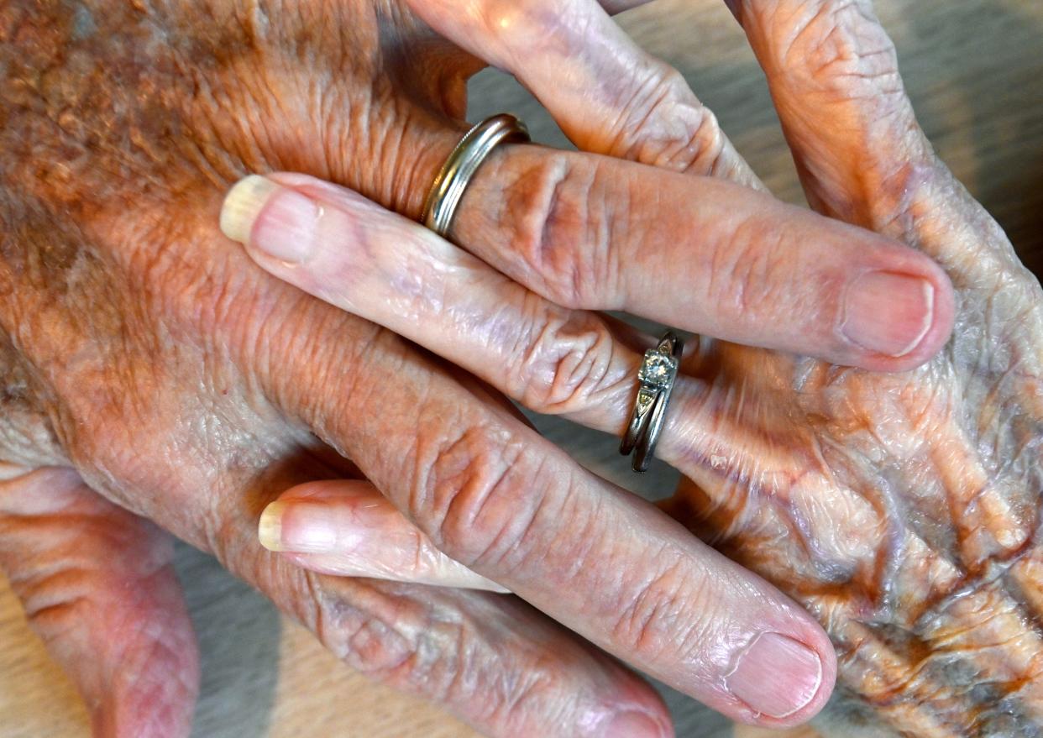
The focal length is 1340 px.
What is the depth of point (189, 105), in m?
0.20
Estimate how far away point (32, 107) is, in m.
0.20
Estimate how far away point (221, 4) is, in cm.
19.9
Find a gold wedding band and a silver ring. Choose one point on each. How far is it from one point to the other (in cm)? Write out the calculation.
Gold wedding band: at (468, 168), depth ≈ 19.2 cm
Silver ring: at (652, 400), depth ≈ 19.7 cm
Offset across the image ≈ 4.3 cm
Depth offset = 19.7 - 19.2 = 0.5 cm
Distance = √(offset across the image² + depth offset²) = √(4.3² + 0.5²) = 4.3 cm
